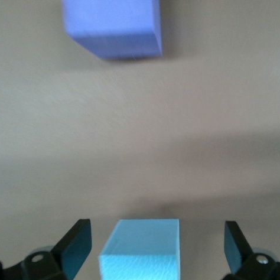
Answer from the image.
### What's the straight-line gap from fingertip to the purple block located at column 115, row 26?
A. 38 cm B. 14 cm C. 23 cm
B

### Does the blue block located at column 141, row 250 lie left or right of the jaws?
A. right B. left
B

